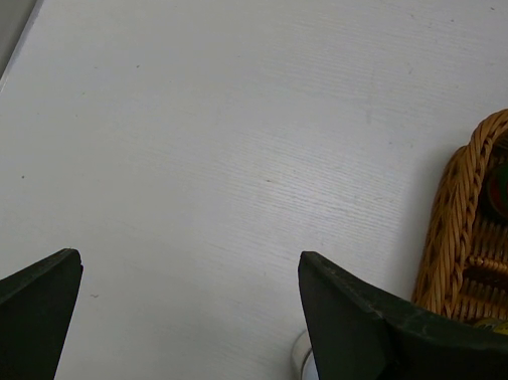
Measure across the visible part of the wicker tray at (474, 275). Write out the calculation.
Real size ≈ 14.7 cm
Opposite edges: (471, 138), (471, 319)
Size in the image = 319 - 138 = 181 px
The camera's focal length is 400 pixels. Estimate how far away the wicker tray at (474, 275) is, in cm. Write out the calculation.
Distance = focal length * real size / size in the image = 400 * 14.7 / 181 = 32.5 cm
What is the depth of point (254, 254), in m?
0.359
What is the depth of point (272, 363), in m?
0.340
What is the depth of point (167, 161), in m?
0.386
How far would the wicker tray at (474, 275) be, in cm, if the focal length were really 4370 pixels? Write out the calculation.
Distance = focal length * real size / size in the image = 4370 * 14.7 / 181 = 354.9 cm
